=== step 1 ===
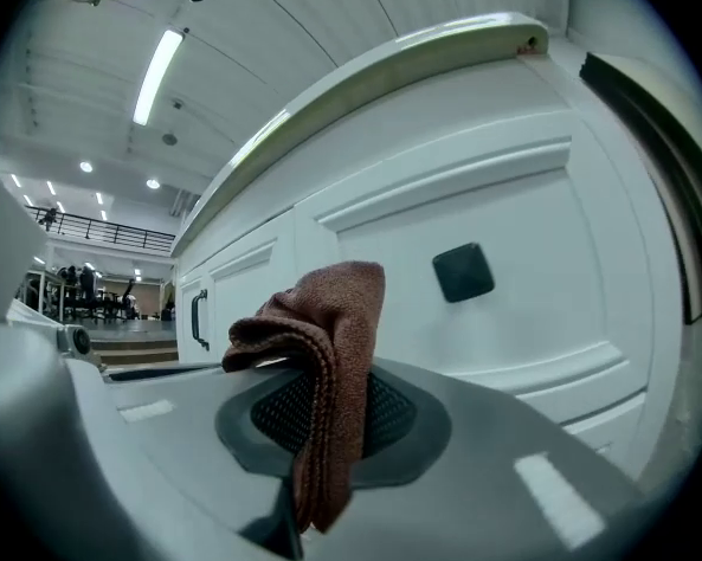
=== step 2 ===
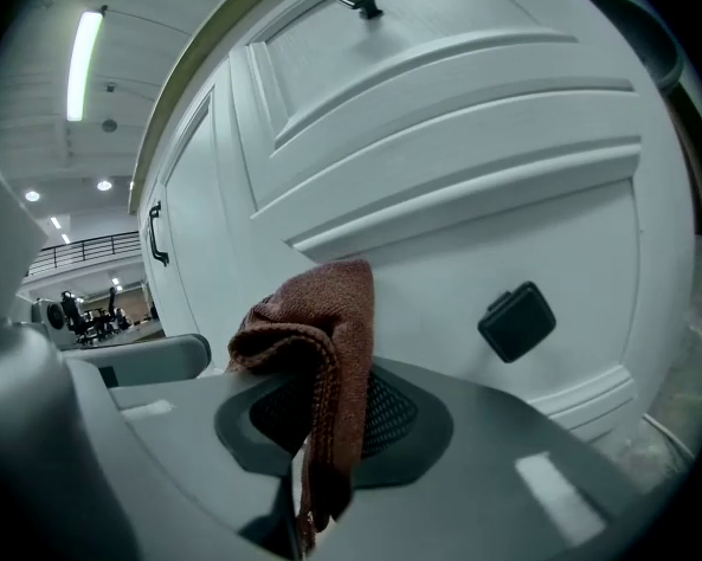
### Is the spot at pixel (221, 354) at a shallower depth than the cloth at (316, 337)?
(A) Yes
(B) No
(B)

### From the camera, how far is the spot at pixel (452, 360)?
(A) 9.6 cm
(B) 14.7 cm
(A)

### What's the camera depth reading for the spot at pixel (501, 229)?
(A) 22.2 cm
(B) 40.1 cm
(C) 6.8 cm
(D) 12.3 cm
(C)

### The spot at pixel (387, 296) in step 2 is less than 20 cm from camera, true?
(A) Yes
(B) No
(A)

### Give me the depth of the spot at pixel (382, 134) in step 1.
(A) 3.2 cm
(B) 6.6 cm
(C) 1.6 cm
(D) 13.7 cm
(D)

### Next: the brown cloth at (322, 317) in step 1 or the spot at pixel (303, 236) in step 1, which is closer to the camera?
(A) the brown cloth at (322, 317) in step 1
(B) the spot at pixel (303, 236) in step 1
(A)

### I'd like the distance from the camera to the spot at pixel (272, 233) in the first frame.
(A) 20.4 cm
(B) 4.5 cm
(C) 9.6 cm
(A)

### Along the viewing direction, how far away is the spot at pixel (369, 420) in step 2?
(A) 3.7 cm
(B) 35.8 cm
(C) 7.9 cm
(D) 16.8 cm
(C)

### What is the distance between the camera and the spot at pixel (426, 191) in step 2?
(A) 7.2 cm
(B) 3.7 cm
(A)

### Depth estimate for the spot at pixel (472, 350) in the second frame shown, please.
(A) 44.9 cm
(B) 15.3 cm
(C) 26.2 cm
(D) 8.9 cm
(D)

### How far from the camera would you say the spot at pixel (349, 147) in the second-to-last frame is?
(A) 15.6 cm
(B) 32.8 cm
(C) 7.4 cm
(A)

